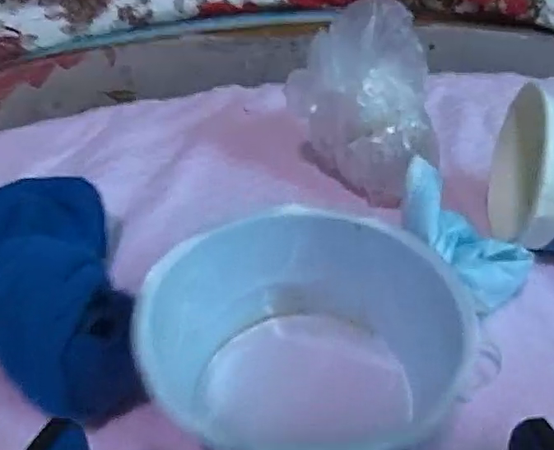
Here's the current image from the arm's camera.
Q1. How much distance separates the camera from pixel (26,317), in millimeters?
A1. 137mm.

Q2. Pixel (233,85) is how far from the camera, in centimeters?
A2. It's 38.0cm away.

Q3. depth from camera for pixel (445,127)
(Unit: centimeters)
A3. It's about 29.4cm away.

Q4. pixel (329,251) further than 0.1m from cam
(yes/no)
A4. Yes

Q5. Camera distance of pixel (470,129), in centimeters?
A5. About 29.3cm.

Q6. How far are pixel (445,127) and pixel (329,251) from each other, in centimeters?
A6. 17.9cm

